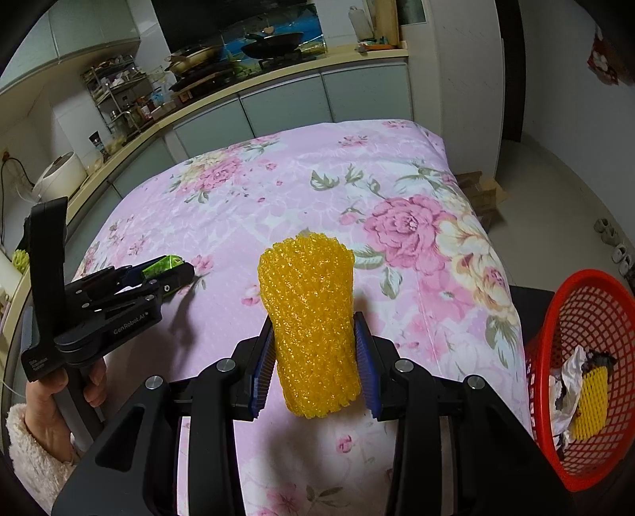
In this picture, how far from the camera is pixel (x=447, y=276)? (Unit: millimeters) ~148 millimeters.
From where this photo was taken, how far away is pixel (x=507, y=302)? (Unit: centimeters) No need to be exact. ~13 centimeters.
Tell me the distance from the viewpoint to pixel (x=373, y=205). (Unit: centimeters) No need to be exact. ~21 centimeters.
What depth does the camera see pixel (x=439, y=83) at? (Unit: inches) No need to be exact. ~23 inches.
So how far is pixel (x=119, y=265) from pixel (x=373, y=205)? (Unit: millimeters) ~350 millimeters.
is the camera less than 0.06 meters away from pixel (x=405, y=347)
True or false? False.
